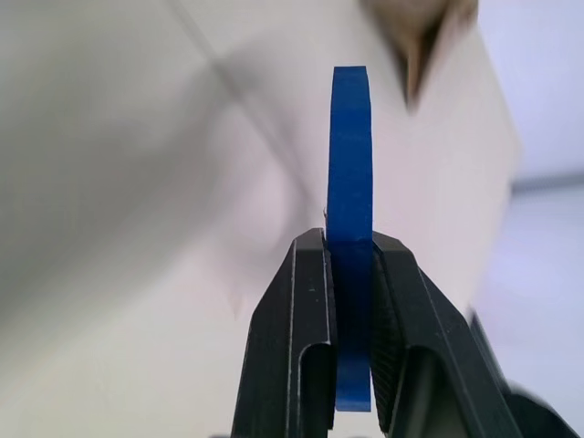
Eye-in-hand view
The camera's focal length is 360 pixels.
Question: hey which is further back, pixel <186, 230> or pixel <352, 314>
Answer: Of pixel <186, 230> and pixel <352, 314>, the one farther from the camera is pixel <186, 230>.

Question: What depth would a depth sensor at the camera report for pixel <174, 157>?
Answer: The distance from the camera to pixel <174, 157> is 18 centimeters.

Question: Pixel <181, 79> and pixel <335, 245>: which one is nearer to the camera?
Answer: Of pixel <181, 79> and pixel <335, 245>, the shallower in depth is pixel <335, 245>.

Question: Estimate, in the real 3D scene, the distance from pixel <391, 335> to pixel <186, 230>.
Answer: Taking depth into account, pixel <391, 335> and pixel <186, 230> are 14 centimeters apart.

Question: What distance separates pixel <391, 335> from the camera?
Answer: Relative to the camera, pixel <391, 335> sits at a depth of 6 centimeters.

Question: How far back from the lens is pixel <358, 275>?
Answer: In this image, the depth of pixel <358, 275> is roughly 8 centimeters.

